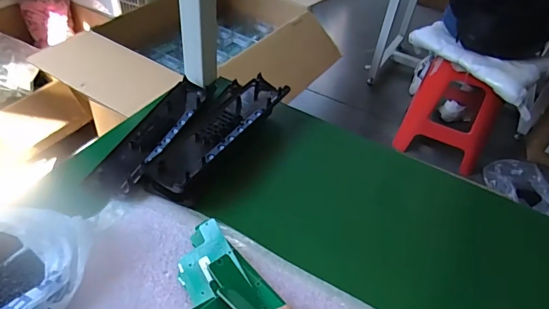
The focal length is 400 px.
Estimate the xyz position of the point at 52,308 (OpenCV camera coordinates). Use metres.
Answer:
(-0.198, 0.137, 0.353)

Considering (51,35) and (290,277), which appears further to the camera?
(51,35)

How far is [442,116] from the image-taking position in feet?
6.591

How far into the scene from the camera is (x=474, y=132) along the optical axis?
159.4 centimetres

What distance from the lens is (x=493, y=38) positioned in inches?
53.31

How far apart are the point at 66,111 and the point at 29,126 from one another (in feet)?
0.484

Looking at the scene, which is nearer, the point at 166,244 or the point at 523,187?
the point at 166,244

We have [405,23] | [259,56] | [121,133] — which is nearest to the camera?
[121,133]

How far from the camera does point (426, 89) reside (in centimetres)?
165.1

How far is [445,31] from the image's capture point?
4.861ft

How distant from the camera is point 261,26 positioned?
5.905ft

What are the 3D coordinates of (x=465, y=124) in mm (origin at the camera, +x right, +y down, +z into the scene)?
(966, -153, 2001)

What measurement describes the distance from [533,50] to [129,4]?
1.500 m

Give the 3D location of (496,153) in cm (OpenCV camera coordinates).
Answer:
(113.6, -0.3, 202.2)

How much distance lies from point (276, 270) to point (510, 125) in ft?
6.461

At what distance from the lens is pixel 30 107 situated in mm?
1524

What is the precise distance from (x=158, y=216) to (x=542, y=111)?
1.968m

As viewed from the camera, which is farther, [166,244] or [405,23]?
[405,23]

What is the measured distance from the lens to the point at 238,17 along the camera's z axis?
1921 mm

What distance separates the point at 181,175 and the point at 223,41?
4.565 ft

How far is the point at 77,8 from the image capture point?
178.1cm

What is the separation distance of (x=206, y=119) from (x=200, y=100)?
2.31 inches

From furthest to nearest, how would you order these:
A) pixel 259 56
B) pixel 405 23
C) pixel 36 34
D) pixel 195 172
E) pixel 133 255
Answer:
pixel 405 23
pixel 36 34
pixel 259 56
pixel 195 172
pixel 133 255
